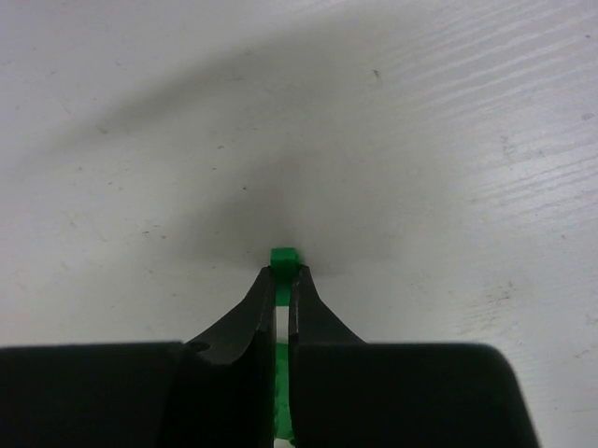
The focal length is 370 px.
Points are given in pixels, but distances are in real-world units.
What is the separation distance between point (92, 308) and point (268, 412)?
0.479 feet

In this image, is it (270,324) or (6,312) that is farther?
(6,312)

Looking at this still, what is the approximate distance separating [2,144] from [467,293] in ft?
0.637

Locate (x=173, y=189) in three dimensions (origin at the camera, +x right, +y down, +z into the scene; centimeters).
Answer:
(-5.0, -1.4, 14.3)

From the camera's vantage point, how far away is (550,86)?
10.7 cm

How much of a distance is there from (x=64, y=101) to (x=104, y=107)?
15mm

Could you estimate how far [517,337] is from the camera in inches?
6.04

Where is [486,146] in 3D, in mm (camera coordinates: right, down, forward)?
(60, -26, 118)

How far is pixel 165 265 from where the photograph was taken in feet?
0.534

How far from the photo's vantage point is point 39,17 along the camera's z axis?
0.119m

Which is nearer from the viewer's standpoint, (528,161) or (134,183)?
(528,161)

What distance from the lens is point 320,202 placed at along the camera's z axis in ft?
0.448

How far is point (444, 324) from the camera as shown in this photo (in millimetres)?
156

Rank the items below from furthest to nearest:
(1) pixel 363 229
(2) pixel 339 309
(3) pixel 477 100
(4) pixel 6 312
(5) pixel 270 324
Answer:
(4) pixel 6 312
(2) pixel 339 309
(1) pixel 363 229
(3) pixel 477 100
(5) pixel 270 324

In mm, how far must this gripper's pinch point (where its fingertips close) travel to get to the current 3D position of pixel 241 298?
30

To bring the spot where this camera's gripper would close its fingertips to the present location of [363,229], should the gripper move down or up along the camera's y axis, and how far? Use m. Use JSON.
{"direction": "up", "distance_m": 0.018}

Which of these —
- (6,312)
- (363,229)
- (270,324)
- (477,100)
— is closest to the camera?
(270,324)

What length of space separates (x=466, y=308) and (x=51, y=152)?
17.7cm

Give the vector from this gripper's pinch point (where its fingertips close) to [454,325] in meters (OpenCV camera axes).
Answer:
(0.070, 0.022, 0.006)

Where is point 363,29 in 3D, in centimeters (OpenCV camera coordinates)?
(1.8, -5.8, 10.7)

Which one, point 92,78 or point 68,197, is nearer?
point 92,78

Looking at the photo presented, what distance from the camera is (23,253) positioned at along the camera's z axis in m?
0.173

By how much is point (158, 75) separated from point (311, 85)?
52 mm

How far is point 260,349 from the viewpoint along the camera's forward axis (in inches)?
2.77

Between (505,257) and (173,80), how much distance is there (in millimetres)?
134

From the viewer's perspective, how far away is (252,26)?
0.365ft

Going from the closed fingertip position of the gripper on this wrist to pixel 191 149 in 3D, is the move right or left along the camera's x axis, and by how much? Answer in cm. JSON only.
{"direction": "left", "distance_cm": 3.5}
